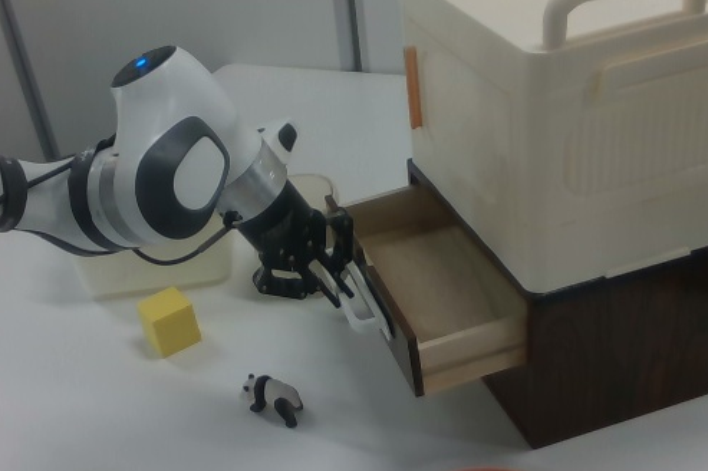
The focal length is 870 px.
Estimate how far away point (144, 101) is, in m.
0.760
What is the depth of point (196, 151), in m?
0.758
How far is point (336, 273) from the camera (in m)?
0.966
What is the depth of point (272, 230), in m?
0.882
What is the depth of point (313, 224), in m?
0.926
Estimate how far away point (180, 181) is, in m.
0.746
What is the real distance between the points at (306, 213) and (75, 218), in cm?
23.7
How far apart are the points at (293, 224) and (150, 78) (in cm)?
21.4
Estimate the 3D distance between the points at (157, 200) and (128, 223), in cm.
3.7
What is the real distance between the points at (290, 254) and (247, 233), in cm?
6.0
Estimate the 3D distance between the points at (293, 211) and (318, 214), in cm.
4.8
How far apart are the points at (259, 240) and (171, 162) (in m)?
0.175
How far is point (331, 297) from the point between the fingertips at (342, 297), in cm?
2.4
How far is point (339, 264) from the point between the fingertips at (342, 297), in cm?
5.1
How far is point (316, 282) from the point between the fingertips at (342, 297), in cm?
5.3
